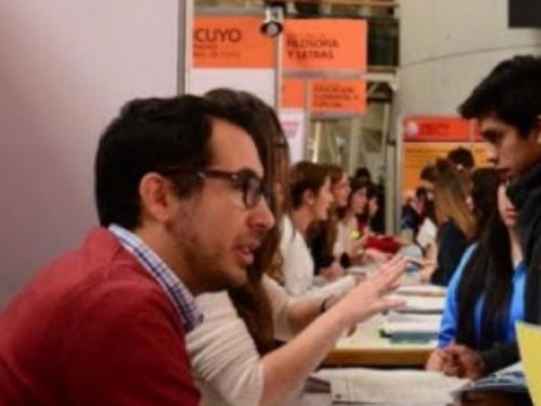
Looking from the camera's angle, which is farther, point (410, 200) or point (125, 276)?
point (410, 200)

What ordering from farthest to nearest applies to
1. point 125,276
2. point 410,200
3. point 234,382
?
point 410,200, point 234,382, point 125,276

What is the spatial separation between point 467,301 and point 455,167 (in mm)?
3403

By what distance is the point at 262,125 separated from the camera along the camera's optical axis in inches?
97.1

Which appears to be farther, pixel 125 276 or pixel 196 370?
pixel 196 370

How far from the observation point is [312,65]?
10.4 metres

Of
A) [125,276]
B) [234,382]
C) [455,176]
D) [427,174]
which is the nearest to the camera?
[125,276]

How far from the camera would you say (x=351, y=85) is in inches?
501

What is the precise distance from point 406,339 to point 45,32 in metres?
1.83

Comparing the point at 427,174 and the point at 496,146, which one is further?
the point at 427,174

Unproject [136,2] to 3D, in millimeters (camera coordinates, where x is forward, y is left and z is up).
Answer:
(2508, 329, 493)

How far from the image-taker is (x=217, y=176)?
175 cm

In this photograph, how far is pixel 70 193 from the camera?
2.55 meters

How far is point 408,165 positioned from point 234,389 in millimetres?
10604

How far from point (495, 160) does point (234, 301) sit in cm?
84

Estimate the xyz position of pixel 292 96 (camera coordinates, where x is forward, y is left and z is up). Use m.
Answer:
(11.15, -0.24, 1.18)

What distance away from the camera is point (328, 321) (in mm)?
2175

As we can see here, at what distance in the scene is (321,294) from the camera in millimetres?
3505

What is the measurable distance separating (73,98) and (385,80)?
44.9 ft

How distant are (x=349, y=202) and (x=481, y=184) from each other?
3.99 meters

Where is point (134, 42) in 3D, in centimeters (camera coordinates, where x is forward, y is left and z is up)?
(252, 33, 40)

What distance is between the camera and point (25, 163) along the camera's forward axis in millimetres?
2551

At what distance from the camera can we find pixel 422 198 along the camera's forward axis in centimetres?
945
